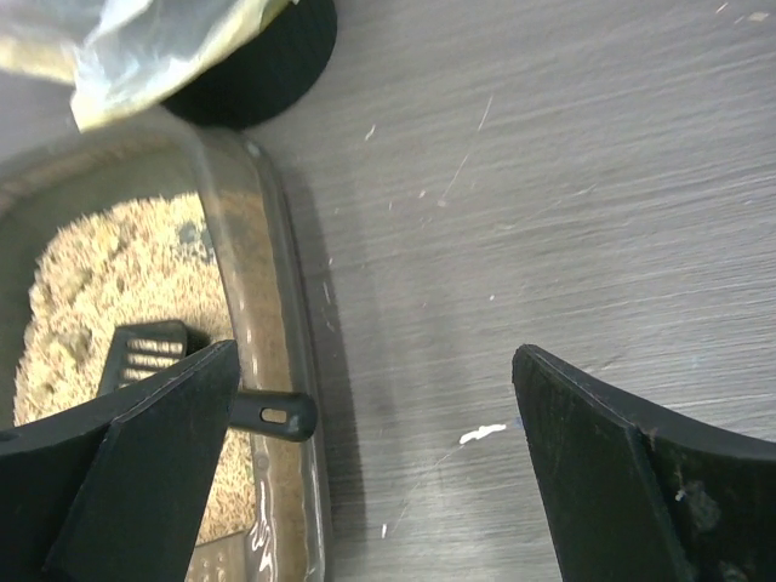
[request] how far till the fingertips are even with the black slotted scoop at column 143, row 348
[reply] approximately 11.6 cm
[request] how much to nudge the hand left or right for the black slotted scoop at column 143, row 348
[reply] left: 17.6 cm
